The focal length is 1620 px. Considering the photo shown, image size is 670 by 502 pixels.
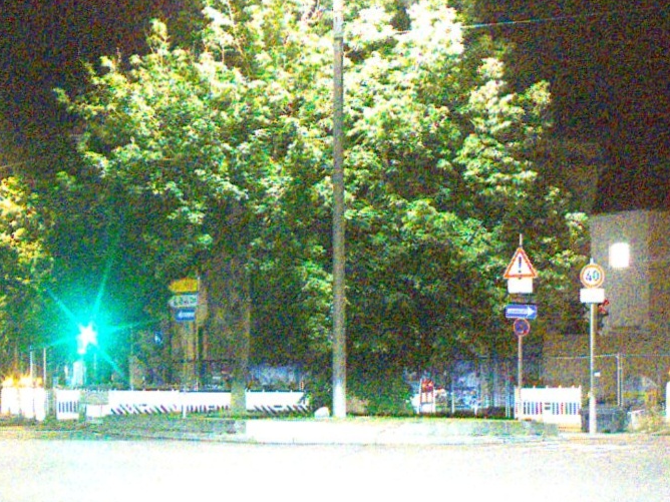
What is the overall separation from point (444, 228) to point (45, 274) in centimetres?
2335

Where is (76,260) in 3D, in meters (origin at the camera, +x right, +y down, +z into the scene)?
(-8.78, 0.29, 54.78)

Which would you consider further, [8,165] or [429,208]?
[8,165]

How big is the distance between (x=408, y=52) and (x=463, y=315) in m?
6.78

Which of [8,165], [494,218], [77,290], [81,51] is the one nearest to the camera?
[81,51]

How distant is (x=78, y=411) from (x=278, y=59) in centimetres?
1760

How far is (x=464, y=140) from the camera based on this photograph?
4989cm

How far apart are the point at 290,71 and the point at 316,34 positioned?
5.81 feet

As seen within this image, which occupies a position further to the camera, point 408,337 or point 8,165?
point 8,165

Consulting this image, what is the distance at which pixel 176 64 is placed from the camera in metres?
41.4

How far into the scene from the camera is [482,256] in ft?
145

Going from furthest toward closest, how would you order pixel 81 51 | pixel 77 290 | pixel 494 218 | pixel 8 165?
pixel 8 165 → pixel 77 290 → pixel 494 218 → pixel 81 51

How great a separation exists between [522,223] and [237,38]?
367 inches

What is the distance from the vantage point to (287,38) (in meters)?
42.0

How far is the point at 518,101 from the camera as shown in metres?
46.1

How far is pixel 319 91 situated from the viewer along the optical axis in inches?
1632

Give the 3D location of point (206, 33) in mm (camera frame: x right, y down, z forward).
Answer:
(-3263, -5242, 41277)

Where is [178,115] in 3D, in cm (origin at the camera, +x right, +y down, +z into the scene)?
(-397, -326, 4113)

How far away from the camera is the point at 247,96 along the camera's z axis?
4074cm

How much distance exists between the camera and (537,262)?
4661 cm

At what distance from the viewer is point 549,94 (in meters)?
46.5

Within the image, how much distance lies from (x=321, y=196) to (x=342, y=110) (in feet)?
6.44

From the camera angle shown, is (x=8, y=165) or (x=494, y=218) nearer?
(x=494, y=218)
